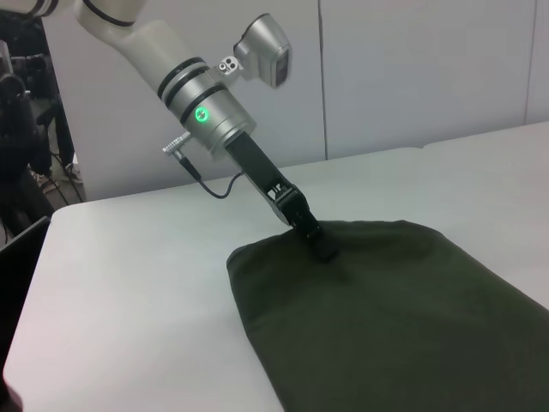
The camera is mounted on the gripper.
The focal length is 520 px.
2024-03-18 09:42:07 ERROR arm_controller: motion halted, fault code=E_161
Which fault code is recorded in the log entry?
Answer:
The recorded fault code is E_161.
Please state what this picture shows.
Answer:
The picture shows a robotic arm with a black gripper touching a piece of dark green fabric on a white table.
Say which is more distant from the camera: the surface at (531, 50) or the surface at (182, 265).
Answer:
surface at (531, 50)
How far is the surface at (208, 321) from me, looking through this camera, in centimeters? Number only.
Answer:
48.8
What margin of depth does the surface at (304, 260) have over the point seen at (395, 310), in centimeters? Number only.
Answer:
9.6
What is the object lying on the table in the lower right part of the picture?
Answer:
It is a piece of dark green fabric, possibly a garment or a cloth.
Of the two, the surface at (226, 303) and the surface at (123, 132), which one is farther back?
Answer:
surface at (123, 132)
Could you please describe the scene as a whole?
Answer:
A silver and white robotic arm reaches down from the upper left, and its black gripper is at the edge of a dark green cloth on a white tabletop. Pale panels stand behind the table, and dark equipment with cables is visible at the far left.
